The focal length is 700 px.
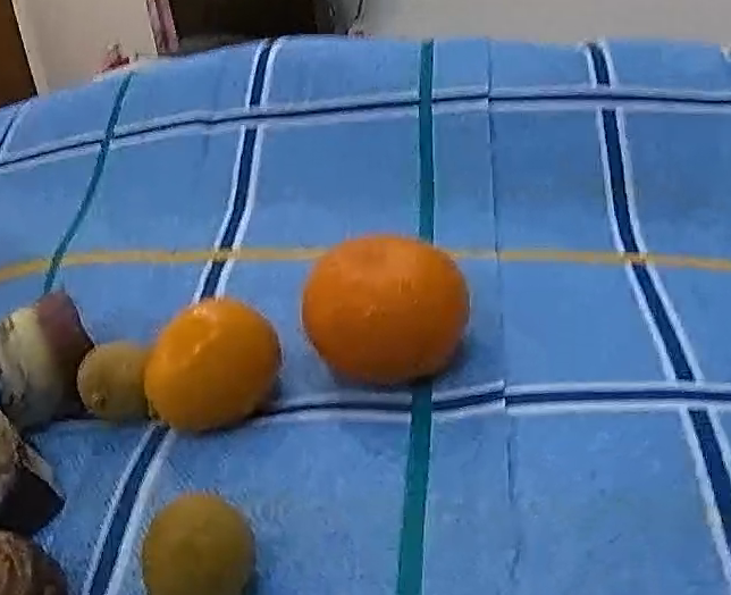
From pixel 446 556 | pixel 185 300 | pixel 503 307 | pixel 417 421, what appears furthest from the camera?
pixel 185 300

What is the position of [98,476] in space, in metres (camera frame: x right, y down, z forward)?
(-0.078, 0.048, 0.186)

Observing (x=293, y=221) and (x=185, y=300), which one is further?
(x=293, y=221)

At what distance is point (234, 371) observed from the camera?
189 mm

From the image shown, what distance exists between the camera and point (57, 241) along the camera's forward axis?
29.1 centimetres

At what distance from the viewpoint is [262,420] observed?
0.20 meters

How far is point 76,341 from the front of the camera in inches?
8.19

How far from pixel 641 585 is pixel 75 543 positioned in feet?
0.46

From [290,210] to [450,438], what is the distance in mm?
137

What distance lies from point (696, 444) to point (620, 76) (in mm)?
176

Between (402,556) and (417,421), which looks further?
(417,421)

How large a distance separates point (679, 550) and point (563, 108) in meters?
0.19

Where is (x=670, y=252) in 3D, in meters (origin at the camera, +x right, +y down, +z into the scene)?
(0.111, -0.021, 0.242)

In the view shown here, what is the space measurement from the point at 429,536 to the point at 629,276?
0.13m

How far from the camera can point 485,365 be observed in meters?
0.20

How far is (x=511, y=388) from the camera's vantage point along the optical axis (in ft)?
0.62

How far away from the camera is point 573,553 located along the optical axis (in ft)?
0.46

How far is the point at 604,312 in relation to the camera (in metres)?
0.21

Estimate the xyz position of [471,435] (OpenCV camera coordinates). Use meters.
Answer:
(0.027, 0.035, 0.176)

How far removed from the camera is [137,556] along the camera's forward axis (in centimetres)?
15.8

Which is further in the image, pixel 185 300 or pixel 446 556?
pixel 185 300

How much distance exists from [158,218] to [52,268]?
0.164 ft

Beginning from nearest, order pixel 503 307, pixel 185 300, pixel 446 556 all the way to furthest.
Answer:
pixel 446 556
pixel 503 307
pixel 185 300
